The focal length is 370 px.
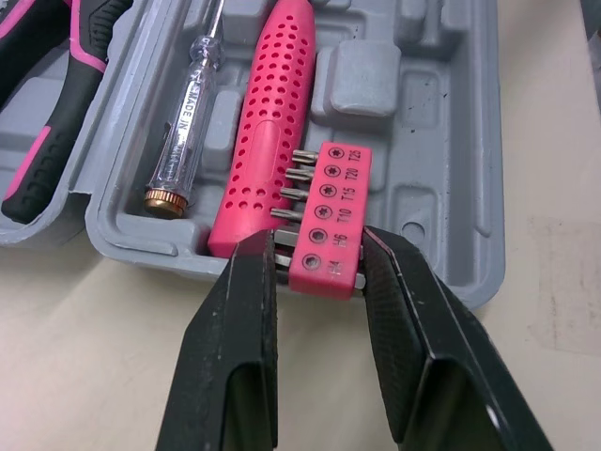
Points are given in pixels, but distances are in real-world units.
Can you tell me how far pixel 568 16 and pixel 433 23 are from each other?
0.060m

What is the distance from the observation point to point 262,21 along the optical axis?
13.9 cm

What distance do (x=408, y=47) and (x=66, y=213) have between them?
0.433 feet

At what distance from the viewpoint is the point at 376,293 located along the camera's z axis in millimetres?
83

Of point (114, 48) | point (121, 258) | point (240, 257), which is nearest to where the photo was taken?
point (240, 257)

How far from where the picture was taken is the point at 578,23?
0.147 meters

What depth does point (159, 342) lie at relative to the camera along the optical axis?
0.116 meters

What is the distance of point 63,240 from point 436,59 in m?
0.147

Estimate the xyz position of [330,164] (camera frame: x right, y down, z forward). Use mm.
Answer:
(9, -18, 112)

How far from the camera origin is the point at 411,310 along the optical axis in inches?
2.49

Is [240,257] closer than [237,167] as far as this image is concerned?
Yes

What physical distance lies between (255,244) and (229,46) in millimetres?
91

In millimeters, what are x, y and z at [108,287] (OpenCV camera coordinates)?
(-64, 21, 123)

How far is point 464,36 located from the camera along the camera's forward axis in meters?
0.131

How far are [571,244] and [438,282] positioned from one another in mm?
78

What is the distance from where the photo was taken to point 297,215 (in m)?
0.109

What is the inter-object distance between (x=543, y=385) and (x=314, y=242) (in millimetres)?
79

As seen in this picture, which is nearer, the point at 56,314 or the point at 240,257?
the point at 240,257

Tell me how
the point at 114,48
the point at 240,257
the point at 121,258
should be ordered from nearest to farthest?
the point at 240,257
the point at 121,258
the point at 114,48

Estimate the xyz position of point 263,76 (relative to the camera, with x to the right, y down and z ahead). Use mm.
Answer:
(-13, -50, 126)

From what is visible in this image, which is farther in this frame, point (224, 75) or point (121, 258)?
point (224, 75)

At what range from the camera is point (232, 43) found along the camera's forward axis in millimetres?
141

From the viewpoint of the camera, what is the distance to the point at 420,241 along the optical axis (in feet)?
0.378
